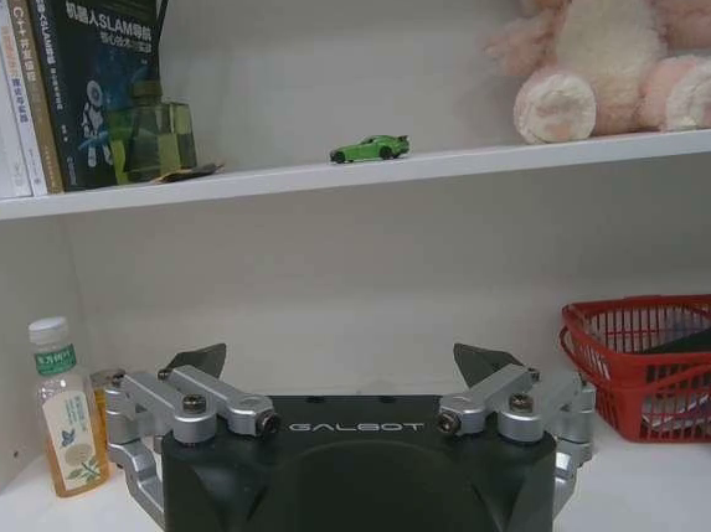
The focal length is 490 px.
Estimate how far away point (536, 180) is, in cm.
65.8
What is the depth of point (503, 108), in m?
0.64
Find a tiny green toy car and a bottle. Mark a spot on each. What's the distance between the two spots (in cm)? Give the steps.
Tiny green toy car: pixel (369, 150), depth ≈ 48.9 cm
Bottle: pixel (66, 422), depth ≈ 54.5 cm
Offset across the image ≈ 44.6 cm
Depth offset = 54.5 − 48.9 = 5.6 cm
Total distance = √(offset across the image² + depth offset²) = √(44.6² + 5.6²) = 45.0 cm
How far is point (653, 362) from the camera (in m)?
0.50
